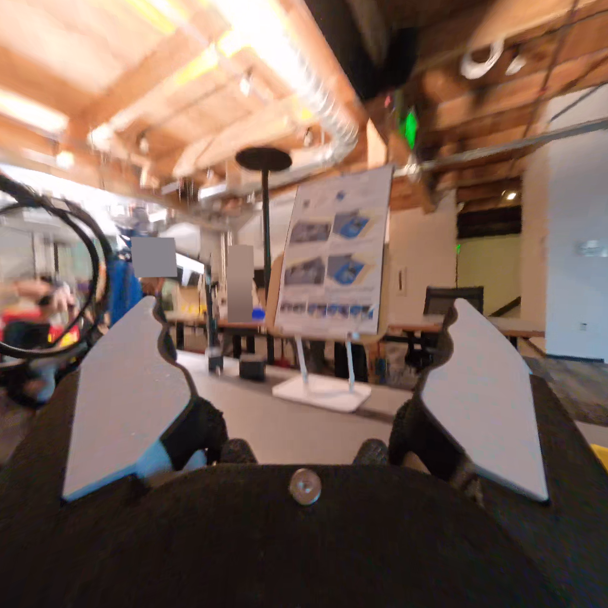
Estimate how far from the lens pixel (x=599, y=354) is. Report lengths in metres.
Roughly 3.409 metres.

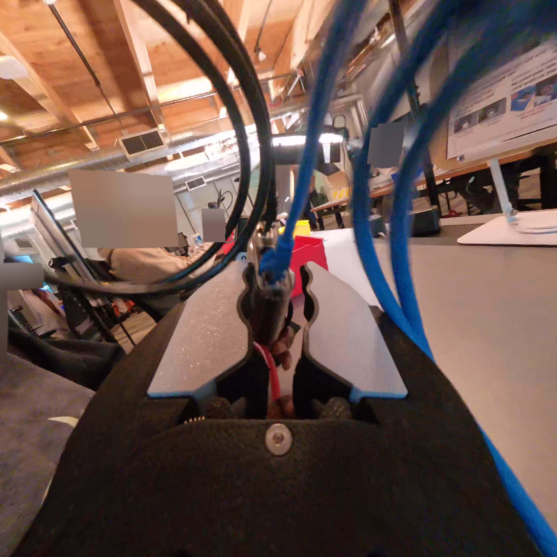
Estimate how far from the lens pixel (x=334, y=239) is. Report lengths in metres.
Roughly 0.962 metres.

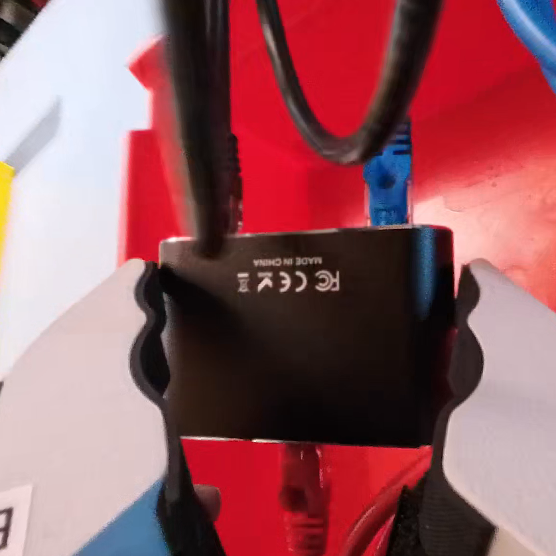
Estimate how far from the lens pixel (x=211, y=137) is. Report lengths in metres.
Roughly 0.097 metres.

